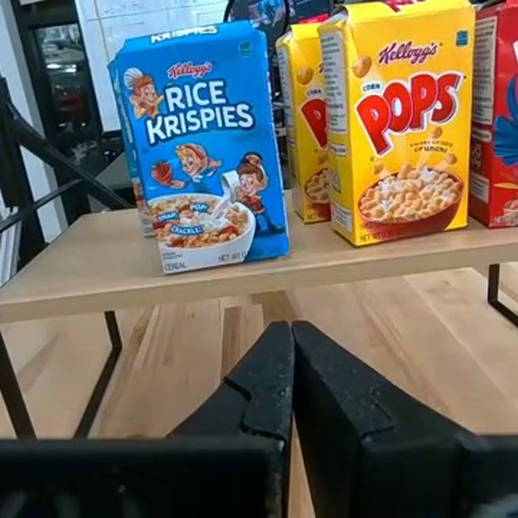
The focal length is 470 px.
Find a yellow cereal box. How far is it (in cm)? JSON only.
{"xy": [396, 49], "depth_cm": 24.0}
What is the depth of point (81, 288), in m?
0.27
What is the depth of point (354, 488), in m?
0.06
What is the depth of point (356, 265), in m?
0.26
